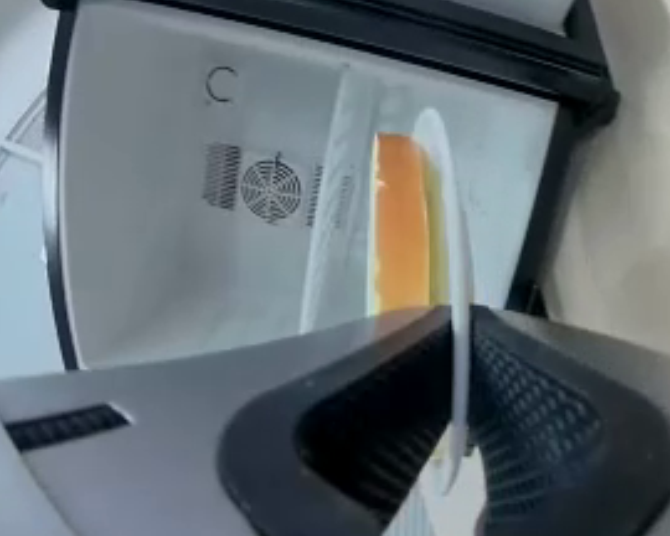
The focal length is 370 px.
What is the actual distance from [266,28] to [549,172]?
10.18 inches

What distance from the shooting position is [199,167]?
1.729 ft

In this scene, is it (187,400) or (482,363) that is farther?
(482,363)

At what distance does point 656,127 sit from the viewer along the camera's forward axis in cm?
18.0

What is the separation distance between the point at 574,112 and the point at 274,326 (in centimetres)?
46.4

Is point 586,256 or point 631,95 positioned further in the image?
point 586,256

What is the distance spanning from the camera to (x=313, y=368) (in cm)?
8.5

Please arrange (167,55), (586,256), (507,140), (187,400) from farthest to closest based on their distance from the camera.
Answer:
(167,55) → (507,140) → (586,256) → (187,400)

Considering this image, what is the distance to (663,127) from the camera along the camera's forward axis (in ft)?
0.565

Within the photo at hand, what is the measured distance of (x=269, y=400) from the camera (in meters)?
0.075

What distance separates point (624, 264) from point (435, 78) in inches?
7.95

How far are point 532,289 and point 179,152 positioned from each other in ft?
1.519

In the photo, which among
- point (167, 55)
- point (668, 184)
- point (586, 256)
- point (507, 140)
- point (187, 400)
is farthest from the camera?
point (167, 55)

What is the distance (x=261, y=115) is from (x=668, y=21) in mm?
470

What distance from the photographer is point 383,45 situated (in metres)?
0.221

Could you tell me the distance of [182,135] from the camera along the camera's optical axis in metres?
0.497

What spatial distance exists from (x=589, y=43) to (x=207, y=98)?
0.465 m

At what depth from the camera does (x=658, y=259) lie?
18.7 centimetres

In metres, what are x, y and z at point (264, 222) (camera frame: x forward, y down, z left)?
(0.548, -0.061, 0.099)

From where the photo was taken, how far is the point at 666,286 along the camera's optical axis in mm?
180

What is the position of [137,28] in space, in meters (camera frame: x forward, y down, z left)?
(0.323, -0.210, 0.211)

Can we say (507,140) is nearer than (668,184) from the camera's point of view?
No

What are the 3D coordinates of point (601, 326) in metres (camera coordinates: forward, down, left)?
(0.247, 0.058, -0.193)
